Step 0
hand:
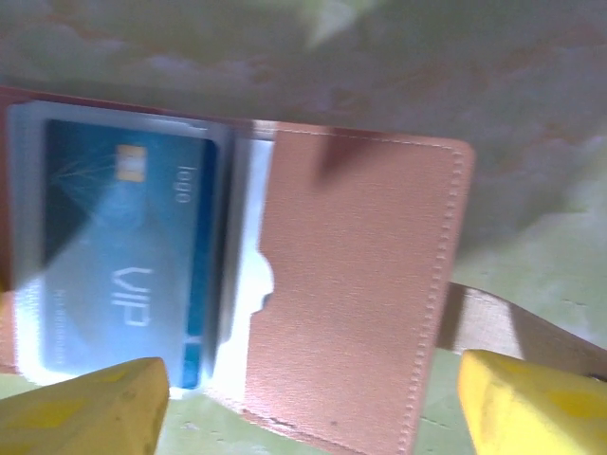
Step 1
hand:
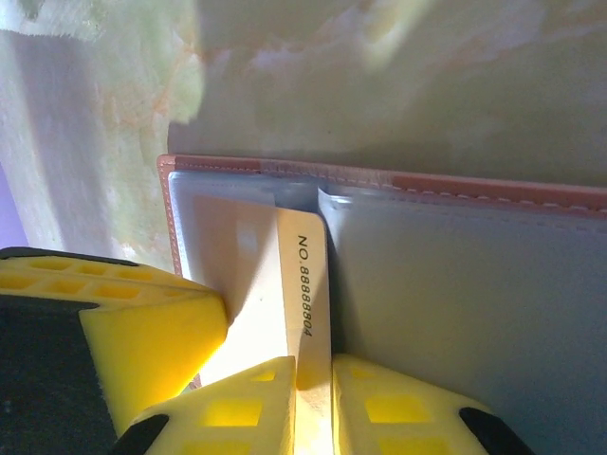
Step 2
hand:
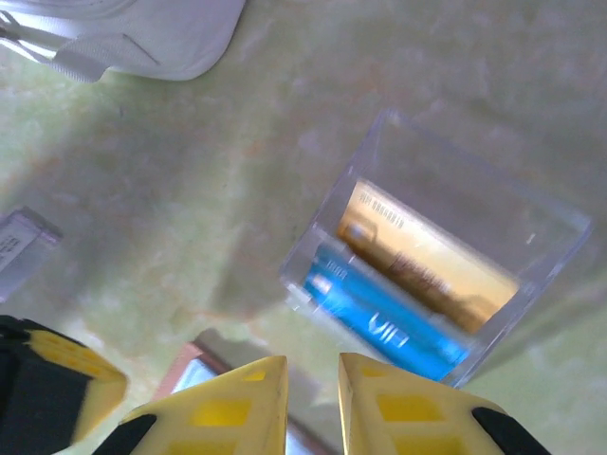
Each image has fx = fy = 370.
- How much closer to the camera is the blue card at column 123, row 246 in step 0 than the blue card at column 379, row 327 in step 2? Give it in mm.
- 76 mm.
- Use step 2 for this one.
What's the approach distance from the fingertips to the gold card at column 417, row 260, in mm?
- About 87 mm.
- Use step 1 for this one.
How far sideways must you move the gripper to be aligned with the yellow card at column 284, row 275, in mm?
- Left by 7 mm.
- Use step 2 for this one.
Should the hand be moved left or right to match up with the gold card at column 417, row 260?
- Right.
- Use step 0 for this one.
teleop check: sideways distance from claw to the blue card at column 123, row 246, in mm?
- Left by 61 mm.
